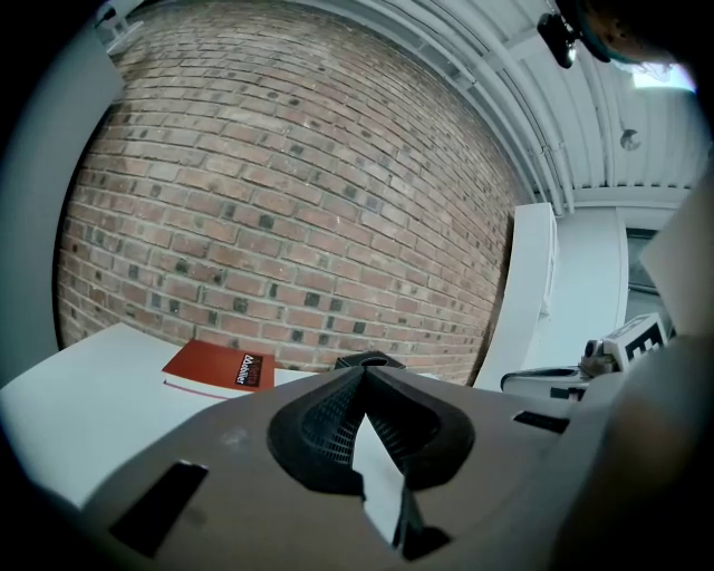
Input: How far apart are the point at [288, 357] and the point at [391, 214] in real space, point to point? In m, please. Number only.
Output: 0.568
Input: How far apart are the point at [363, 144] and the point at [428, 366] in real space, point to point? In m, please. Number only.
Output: 0.963
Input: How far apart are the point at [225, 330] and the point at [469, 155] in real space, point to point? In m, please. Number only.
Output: 1.333
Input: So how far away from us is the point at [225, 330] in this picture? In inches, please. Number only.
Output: 15.0
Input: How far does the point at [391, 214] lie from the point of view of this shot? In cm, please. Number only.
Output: 54.7
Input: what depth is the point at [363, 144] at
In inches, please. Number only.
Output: 18.4
